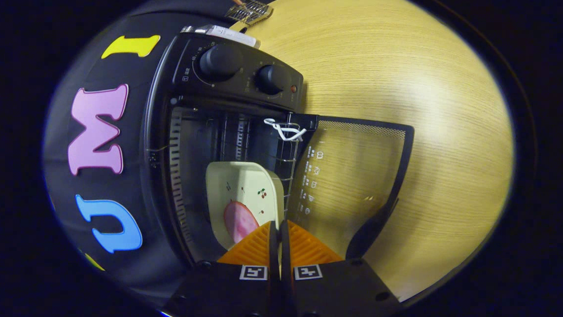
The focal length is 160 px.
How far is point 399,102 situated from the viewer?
0.141 metres

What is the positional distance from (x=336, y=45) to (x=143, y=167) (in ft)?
0.962

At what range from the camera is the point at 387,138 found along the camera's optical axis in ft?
0.501

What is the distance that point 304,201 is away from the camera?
0.243 metres

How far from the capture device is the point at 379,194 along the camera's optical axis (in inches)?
6.51

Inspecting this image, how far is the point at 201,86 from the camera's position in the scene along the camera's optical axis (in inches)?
4.04

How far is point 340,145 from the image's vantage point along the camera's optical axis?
0.197 metres

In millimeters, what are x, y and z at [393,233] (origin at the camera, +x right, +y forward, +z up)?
(149, 152, -113)

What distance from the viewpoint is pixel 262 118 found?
17.8cm

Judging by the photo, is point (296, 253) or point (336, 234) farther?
point (336, 234)

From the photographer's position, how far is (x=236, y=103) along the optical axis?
13.5 cm

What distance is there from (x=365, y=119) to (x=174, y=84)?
0.662 feet

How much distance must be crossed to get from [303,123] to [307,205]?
0.143 m

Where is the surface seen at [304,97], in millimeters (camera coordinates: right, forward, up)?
(35, 228, 106)

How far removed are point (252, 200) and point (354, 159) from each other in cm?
14.0

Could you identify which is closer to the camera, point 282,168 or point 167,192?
point 167,192

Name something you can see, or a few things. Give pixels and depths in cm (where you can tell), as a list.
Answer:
- door (351, 182): 19.1 cm
- pale wood-grain table (401, 73)
- wire rack (288, 164)
- plate (246, 192)
- toaster oven (190, 138)

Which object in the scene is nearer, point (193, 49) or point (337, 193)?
point (193, 49)
